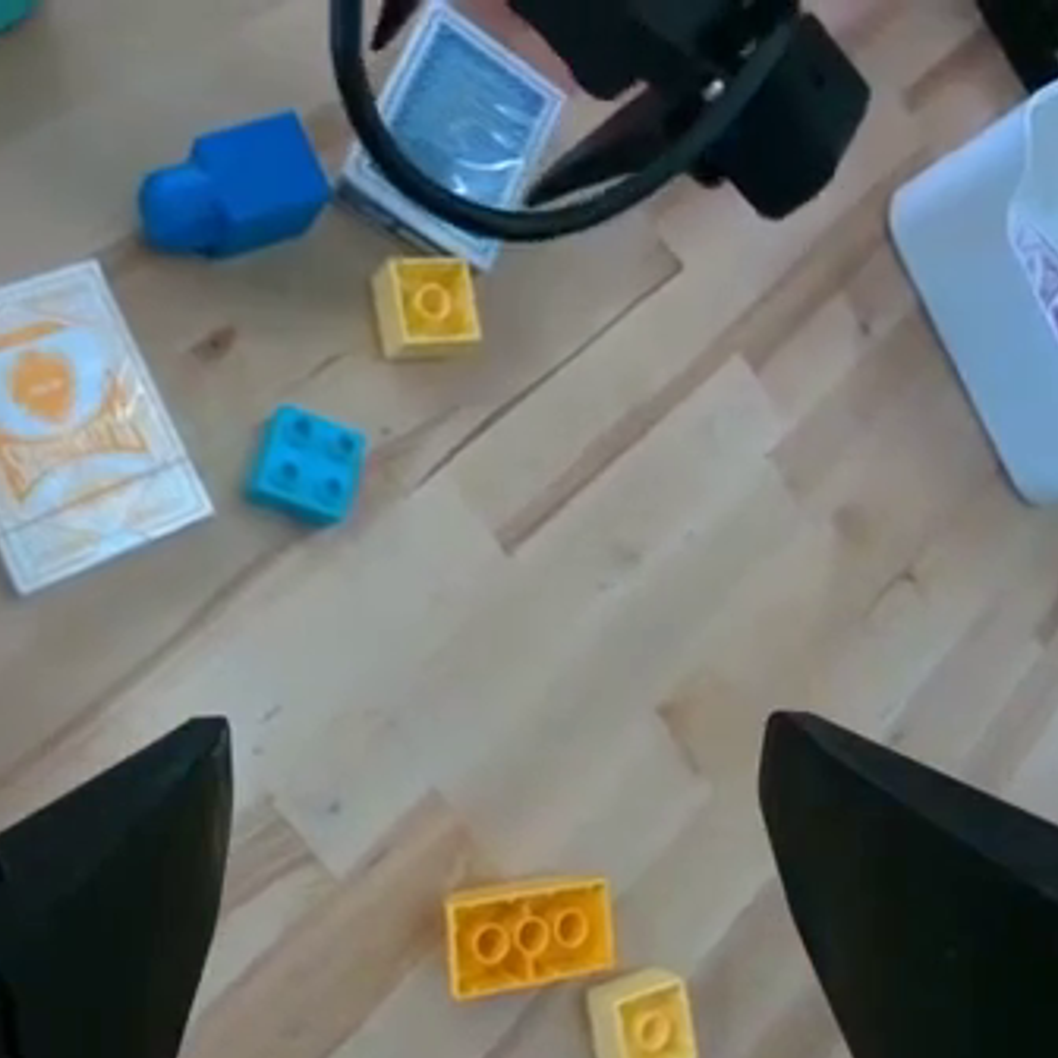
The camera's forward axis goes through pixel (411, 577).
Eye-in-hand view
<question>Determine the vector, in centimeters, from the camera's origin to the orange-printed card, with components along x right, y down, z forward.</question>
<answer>(-11.1, -4.6, 31.5)</answer>
